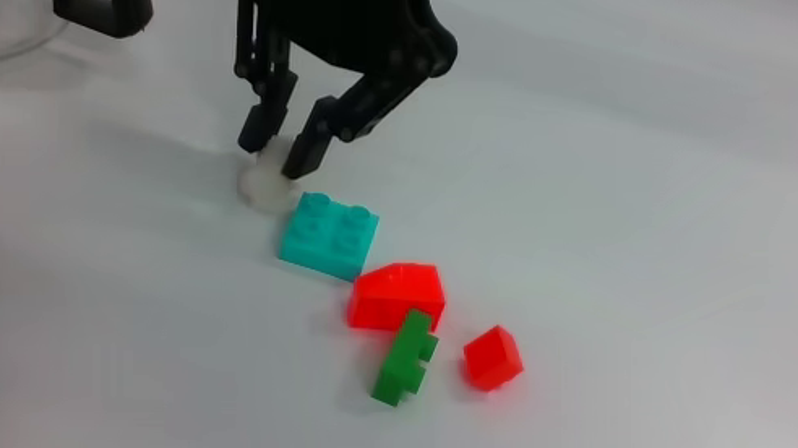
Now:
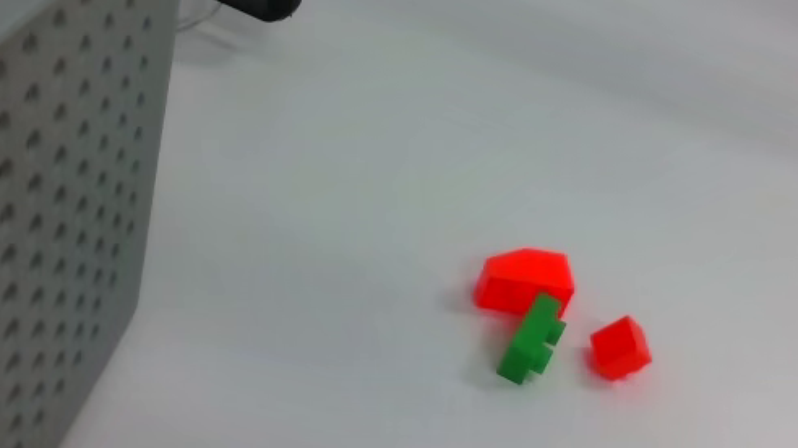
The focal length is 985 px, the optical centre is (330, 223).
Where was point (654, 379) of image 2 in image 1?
[527, 386]
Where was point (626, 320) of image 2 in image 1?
[497, 330]
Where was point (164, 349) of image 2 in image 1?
[17, 408]
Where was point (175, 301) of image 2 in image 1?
[28, 352]
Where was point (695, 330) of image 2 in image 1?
[565, 329]
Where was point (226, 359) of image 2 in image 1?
[85, 412]
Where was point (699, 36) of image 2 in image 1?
[563, 21]
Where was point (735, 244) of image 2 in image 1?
[602, 235]
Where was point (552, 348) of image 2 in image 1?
[425, 364]
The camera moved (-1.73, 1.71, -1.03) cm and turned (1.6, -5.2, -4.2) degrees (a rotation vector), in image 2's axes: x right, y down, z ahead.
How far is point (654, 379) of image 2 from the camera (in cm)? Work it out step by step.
In image 1: (527, 386)
Lens distortion: small
Without the rotation = (527, 386) rotated by (-1.6, 5.2, 4.2) degrees = (609, 436)
Parallax in y = 436 - 379 = 57 px
Pixels from centre = 436 - 223 = 213 px
Depth = (focal length · move down - pixels from centre · move ahead) / parallax = (985 · 1.71 - 213 · (-1.03)) / 57 = (1684.35 - (-219.39)) / 57 = 1903.74 / 57 = 33.4 cm
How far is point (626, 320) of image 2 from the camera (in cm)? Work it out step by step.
In image 1: (497, 330)
Lens distortion: small
Without the rotation = (497, 330) rotated by (-1.6, 5.2, 4.2) degrees = (582, 376)
Parallax in y = 376 - 320 = 56 px
Pixels from centre = 376 - 223 = 153 px
Depth = (focal length · move down - pixels from centre · move ahead) / parallax = (985 · 1.71 - 153 · (-1.03)) / 56 = (1684.35 - (-157.59)) / 56 = 1841.94 / 56 = 32.9 cm
